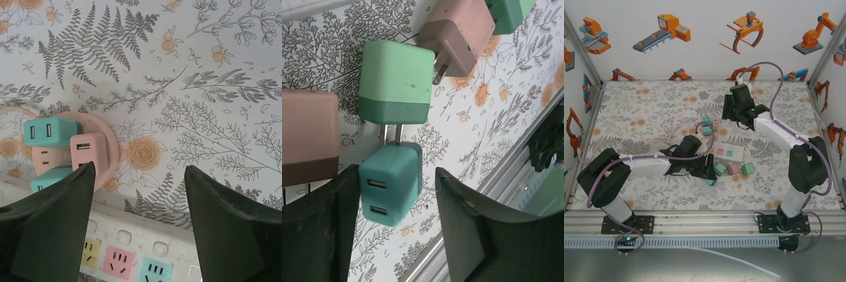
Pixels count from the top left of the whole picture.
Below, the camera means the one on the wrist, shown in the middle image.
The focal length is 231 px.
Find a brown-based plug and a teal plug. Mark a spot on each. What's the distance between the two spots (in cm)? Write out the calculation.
Brown-based plug: at (289, 135), depth ≈ 10.1 cm
Teal plug: at (389, 185), depth ≈ 12.4 cm
Offset across the image ≈ 5.1 cm
Depth offset = 12.4 - 10.1 = 2.3 cm
Total distance = sqrt(offset across the image^2 + depth offset^2) = sqrt(5.1^2 + 2.3^2) = 5.6 cm
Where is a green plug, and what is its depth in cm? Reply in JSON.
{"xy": [396, 79], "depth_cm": 12.6}
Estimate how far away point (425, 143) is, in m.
0.193
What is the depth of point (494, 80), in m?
0.224
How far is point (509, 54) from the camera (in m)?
0.225
